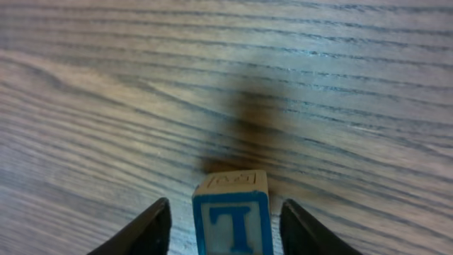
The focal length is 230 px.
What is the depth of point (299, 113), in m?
0.111
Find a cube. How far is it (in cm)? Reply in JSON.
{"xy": [230, 198], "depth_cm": 8.6}
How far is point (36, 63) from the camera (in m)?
0.131
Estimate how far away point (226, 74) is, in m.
0.115
